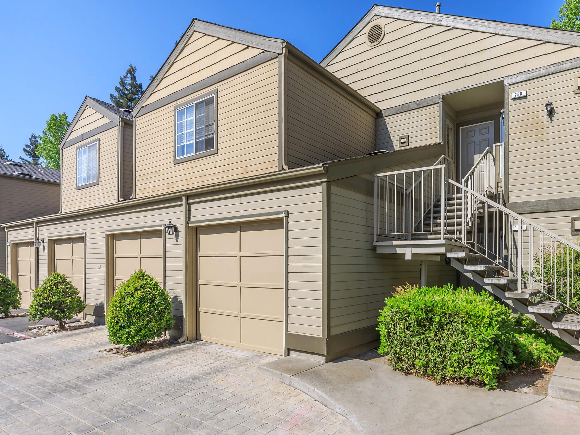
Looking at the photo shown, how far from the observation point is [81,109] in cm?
1337

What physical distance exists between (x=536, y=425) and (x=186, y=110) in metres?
8.75

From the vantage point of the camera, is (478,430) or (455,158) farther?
(455,158)

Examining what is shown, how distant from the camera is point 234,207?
7143mm

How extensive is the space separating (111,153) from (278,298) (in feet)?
28.2

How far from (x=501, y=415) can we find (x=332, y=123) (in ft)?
21.1

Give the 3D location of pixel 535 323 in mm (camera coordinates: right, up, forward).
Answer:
(4516, -1942, 6871)

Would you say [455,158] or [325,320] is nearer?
[325,320]

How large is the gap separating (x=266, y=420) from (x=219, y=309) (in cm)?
363

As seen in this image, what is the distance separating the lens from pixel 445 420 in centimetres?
377

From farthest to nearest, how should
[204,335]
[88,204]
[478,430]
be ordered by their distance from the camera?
[88,204] > [204,335] > [478,430]

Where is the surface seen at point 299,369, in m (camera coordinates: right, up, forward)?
(0.13, -2.14, 5.31)

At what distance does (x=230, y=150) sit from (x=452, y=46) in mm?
6099

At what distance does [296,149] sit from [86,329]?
7.11m

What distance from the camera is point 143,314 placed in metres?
7.25

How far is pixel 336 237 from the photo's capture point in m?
5.87

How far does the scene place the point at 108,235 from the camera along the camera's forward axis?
33.5 ft

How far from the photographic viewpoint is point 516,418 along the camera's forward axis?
12.4 feet

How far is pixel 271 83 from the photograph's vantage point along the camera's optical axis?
7.50 metres

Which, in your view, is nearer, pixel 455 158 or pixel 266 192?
pixel 266 192

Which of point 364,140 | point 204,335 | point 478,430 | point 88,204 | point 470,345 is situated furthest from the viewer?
point 88,204

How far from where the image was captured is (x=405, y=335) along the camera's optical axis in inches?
205

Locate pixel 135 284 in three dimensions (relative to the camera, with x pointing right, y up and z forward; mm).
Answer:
(-3102, -1348, 7623)
